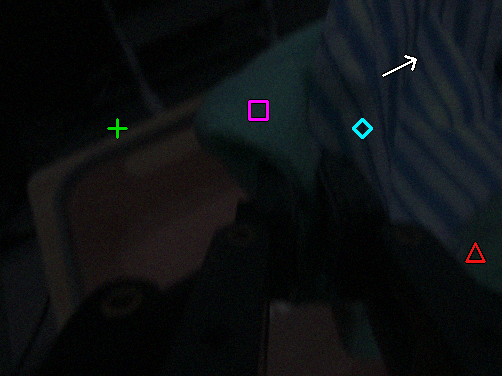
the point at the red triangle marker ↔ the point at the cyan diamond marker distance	76 mm
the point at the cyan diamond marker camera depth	97 mm
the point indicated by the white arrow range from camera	111 mm
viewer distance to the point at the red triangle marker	126 mm
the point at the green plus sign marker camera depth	1666 mm
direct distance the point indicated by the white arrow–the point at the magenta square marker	61 mm
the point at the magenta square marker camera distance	92 mm
